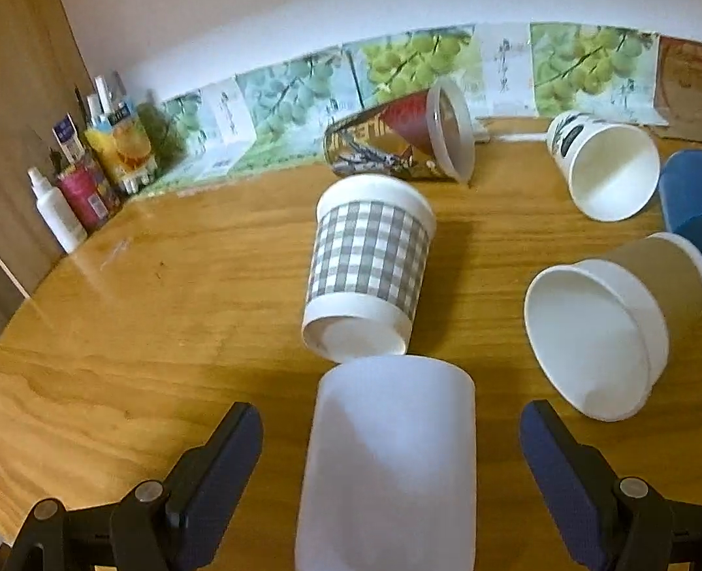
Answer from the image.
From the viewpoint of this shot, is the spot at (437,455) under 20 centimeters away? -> Yes.
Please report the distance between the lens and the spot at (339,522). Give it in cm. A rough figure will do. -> 10 centimeters.
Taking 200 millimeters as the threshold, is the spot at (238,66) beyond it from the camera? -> Yes.
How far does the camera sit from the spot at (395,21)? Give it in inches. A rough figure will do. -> 15 inches.
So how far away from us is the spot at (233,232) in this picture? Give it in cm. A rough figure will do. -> 35 centimeters.
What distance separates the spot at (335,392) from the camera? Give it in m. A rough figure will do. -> 0.14 meters.
